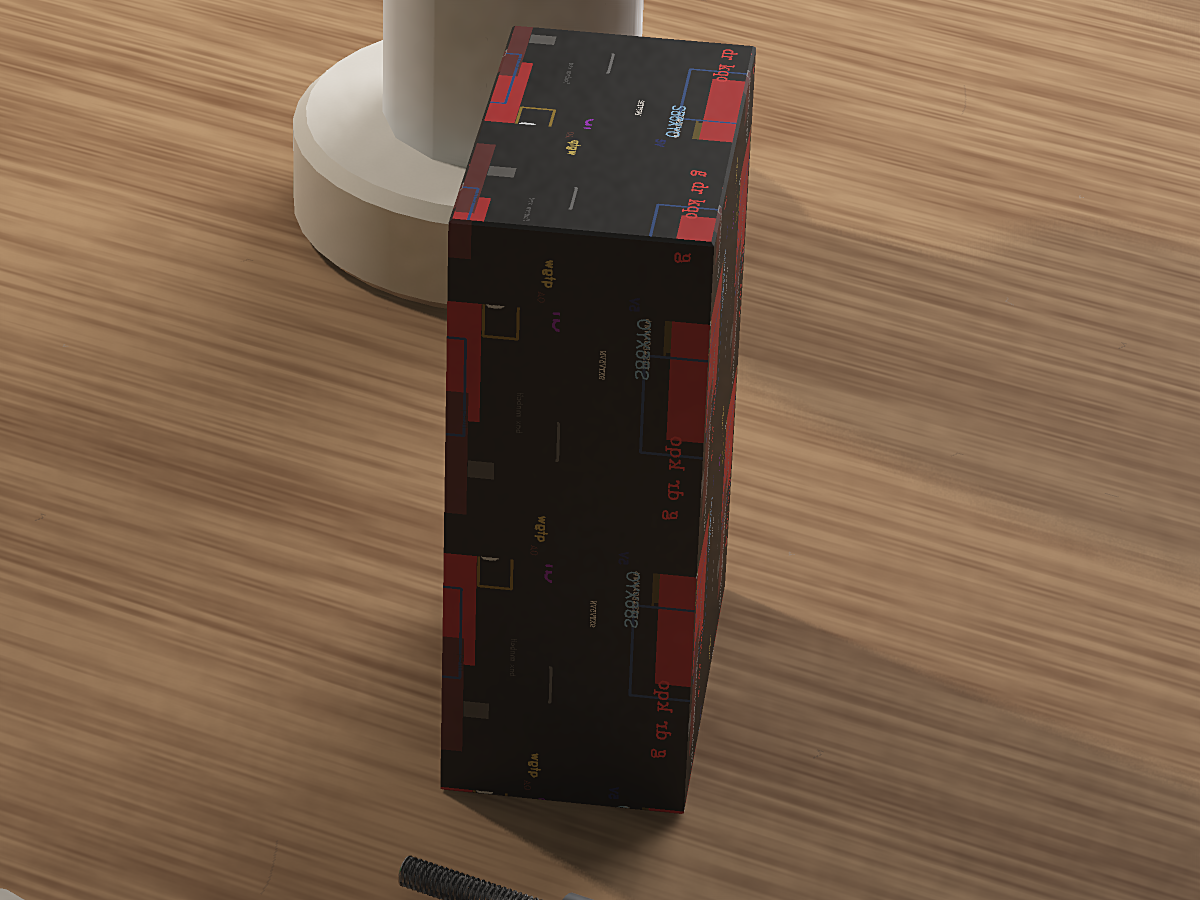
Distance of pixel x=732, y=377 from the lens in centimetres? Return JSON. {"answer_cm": 105.0}
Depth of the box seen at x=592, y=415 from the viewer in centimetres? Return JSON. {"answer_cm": 96.1}
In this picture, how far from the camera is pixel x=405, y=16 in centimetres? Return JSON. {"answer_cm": 121.8}
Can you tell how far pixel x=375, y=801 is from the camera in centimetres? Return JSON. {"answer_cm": 102.1}
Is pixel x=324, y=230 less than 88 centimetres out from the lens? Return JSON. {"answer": false}
